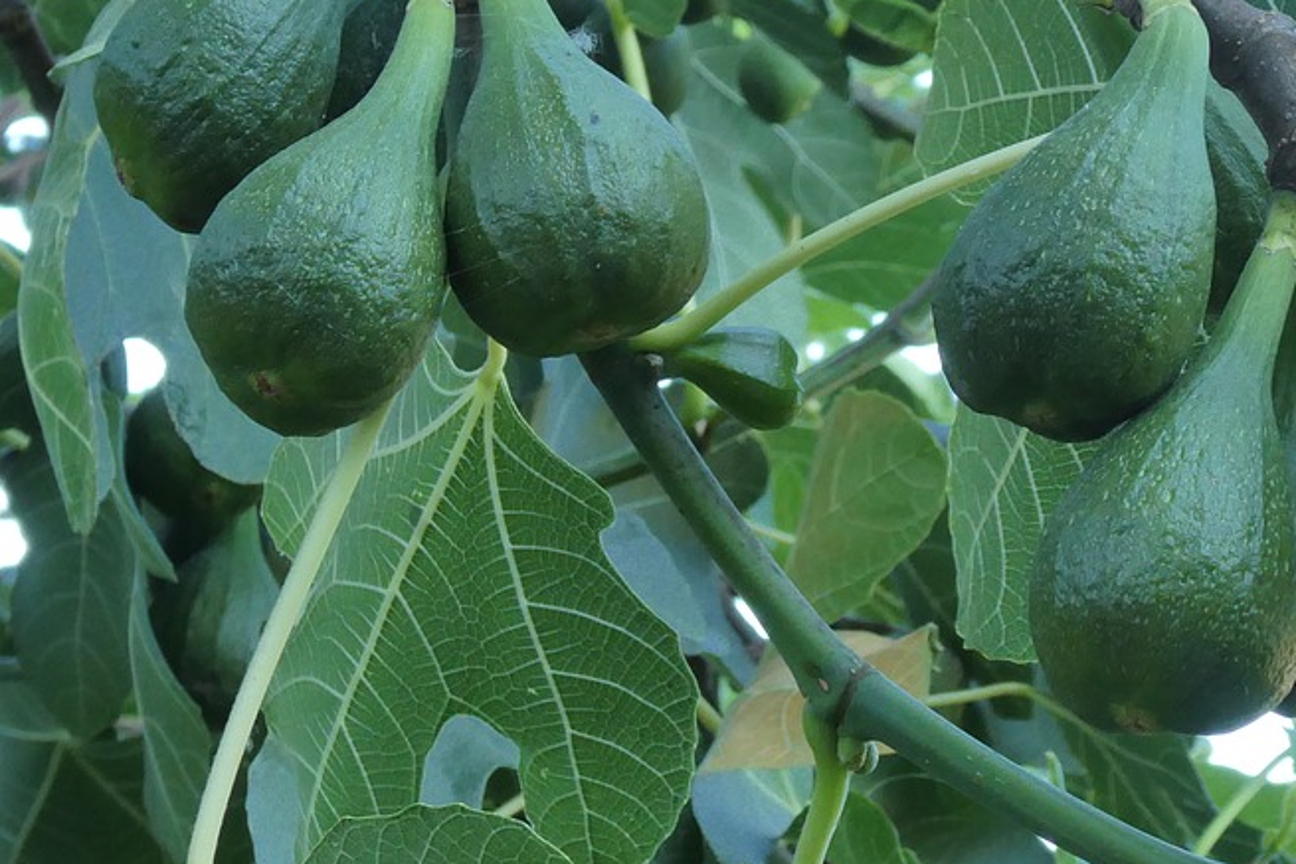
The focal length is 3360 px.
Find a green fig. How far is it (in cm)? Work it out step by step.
Location: (1184, 538)
Edge pixels: (1128, 726), (1285, 200)
Apparent size = √((1285 - 1128)² + (726 - 200)²) = 549 px
True size ≈ 7.3 cm
Distance from the camera = focal length · true size / apparent size = 3360 · 7.3 / 549 = 44.7 cm
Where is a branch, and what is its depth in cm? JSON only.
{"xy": [913, 722], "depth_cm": 48.4}
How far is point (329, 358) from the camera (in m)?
0.463
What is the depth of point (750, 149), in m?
0.810
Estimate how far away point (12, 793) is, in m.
0.720
